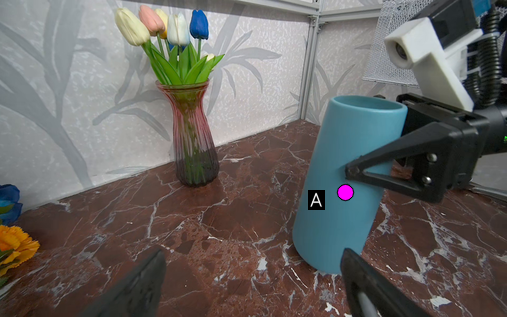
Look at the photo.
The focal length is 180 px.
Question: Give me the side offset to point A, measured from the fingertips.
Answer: 10.3 cm right

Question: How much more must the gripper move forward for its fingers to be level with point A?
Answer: roughly 9.5 cm

